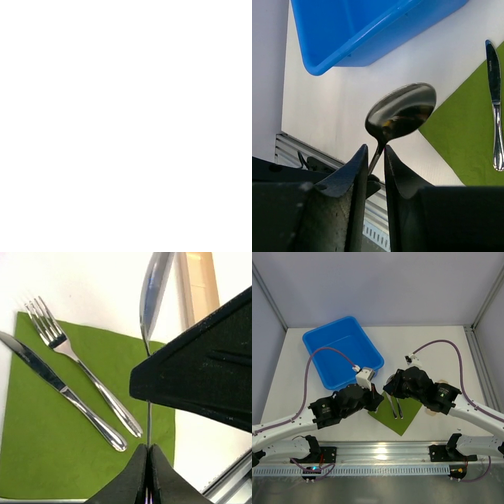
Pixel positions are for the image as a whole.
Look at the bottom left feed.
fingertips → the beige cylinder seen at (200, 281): 38 cm
